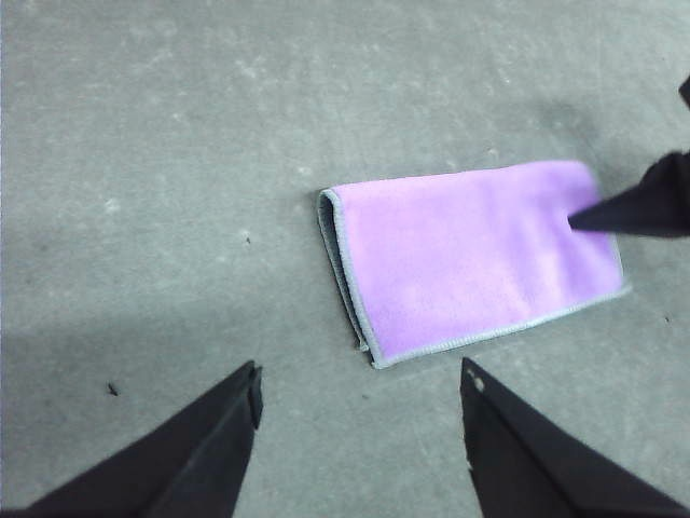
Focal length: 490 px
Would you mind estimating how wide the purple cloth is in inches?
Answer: 5.0 inches.
